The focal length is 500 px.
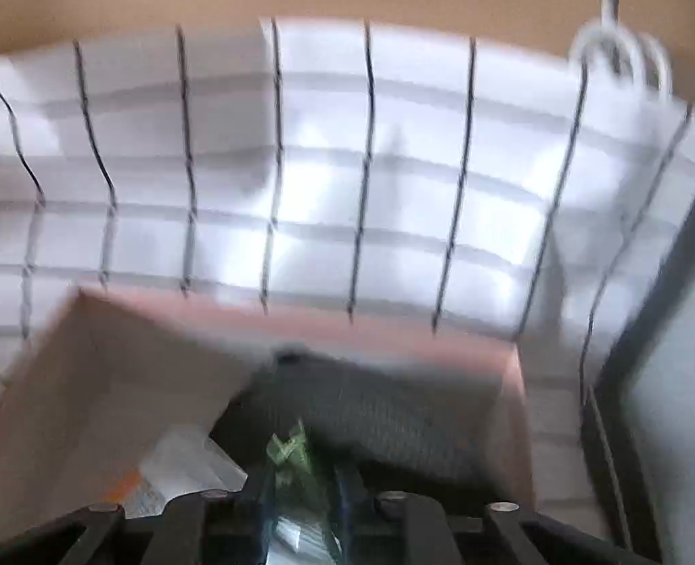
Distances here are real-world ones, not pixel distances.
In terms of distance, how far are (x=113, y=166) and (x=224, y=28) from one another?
8.8 centimetres

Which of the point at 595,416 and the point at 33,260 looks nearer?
the point at 595,416

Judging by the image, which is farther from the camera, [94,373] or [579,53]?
[94,373]

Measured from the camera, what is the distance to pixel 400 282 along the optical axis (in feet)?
0.85

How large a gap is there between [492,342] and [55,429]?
0.691 ft

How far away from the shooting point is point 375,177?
238 millimetres

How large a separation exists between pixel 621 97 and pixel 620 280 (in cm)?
9.1

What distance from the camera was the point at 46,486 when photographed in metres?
0.19

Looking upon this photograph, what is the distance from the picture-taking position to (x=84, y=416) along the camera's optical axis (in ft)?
0.73

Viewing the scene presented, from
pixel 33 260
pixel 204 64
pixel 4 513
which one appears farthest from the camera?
pixel 33 260

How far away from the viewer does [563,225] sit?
0.21m

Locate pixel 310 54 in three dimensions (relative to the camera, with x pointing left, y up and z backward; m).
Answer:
(0.015, 0.103, -0.212)

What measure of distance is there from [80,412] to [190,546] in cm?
19.1

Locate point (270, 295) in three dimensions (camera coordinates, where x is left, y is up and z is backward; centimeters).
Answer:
(4.1, -0.7, -26.7)

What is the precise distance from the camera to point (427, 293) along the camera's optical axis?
10.12 inches

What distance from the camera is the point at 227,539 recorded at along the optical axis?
0.08 m

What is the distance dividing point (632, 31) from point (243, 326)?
0.736 ft

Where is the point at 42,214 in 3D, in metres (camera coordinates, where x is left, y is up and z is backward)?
(0.174, 0.045, -0.255)

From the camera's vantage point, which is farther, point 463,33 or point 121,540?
point 463,33

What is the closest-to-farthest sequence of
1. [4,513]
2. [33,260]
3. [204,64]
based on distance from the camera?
[4,513] → [204,64] → [33,260]

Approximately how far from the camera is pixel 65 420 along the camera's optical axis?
21.2 centimetres

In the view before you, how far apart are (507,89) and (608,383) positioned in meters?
0.14

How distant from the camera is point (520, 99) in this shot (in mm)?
183
